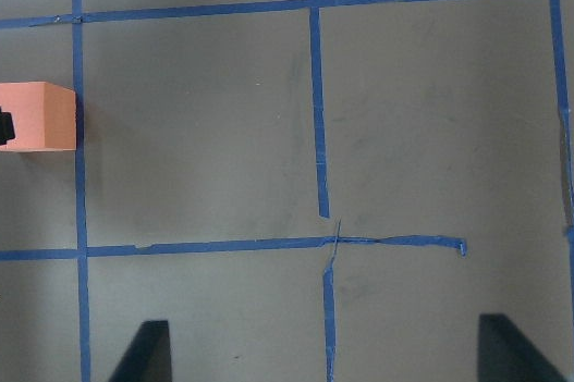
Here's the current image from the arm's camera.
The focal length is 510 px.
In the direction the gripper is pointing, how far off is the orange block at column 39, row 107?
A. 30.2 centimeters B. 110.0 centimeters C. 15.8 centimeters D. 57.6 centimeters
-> A
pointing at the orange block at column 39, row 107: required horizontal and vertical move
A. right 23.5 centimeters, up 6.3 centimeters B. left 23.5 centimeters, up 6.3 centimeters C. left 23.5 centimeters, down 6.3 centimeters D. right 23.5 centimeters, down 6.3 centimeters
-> B
